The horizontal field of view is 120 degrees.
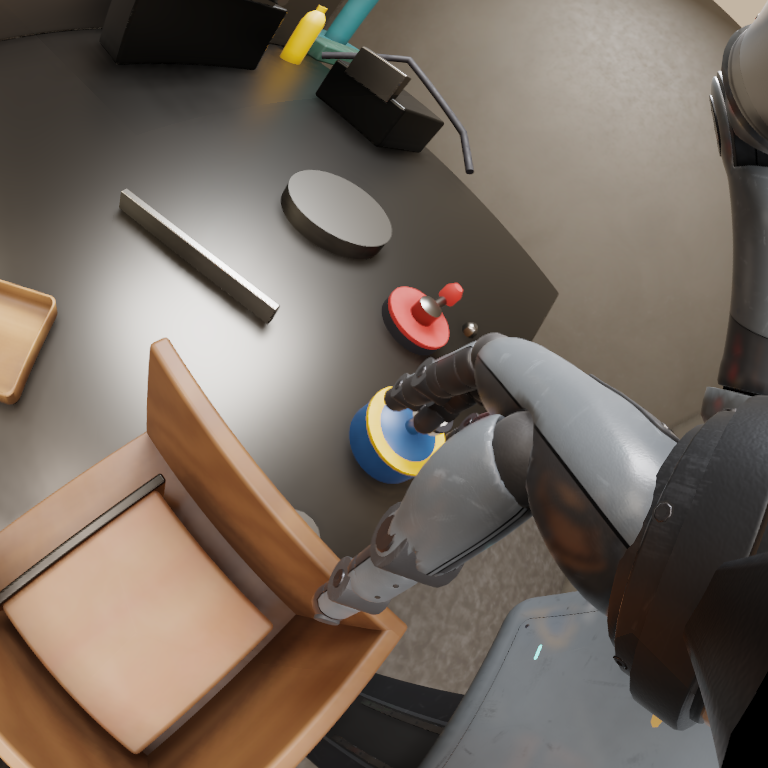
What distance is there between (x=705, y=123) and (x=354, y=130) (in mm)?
2087

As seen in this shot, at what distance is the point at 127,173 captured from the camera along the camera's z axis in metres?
0.338

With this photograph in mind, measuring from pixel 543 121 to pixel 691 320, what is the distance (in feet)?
5.003

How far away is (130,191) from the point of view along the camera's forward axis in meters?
0.302

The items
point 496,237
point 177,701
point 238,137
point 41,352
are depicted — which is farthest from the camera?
point 496,237

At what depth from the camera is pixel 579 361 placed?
228.2cm

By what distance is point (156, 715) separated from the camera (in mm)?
117

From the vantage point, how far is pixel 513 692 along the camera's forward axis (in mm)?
161

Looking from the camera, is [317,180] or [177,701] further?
[317,180]

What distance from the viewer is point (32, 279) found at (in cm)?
22.4

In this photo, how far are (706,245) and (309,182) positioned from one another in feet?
7.493

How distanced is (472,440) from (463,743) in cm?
21.2

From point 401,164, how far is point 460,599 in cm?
155.0

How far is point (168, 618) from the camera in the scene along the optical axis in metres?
0.154

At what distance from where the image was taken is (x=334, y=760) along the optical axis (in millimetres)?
338

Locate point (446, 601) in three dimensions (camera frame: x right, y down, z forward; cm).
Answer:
(24.9, 86.6, 127.5)

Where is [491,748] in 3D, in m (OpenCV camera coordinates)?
(0.061, 0.206, 0.128)

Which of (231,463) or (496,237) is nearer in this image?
(231,463)

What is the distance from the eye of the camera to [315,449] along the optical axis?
33.4 centimetres

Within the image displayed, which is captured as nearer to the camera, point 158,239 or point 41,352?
point 41,352

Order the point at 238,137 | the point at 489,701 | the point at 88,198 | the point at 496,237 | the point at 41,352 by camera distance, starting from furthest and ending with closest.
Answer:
the point at 496,237, the point at 238,137, the point at 88,198, the point at 41,352, the point at 489,701

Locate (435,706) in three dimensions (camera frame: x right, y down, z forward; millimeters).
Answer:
(71, 444, 366)

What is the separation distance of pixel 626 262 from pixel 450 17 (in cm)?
201.5
